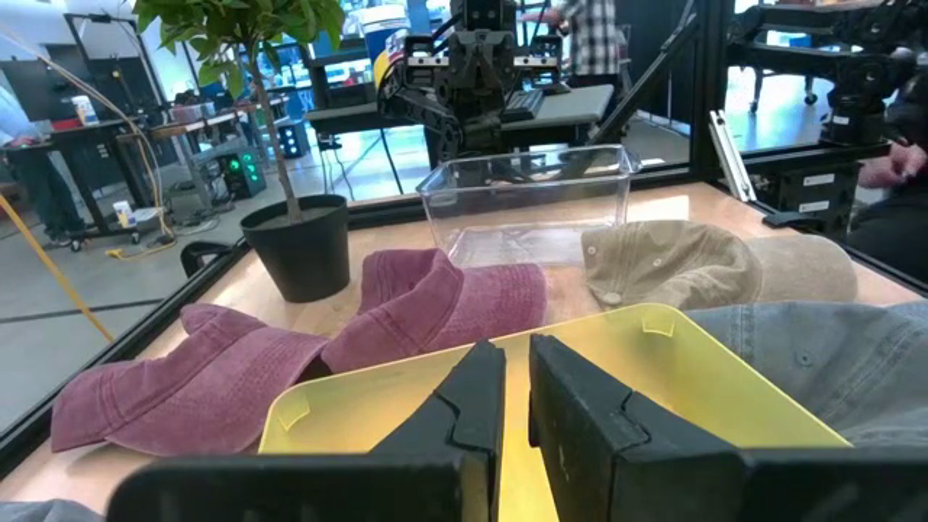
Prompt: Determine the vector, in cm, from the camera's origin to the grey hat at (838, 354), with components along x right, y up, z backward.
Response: [21.9, -5.2, -27.4]

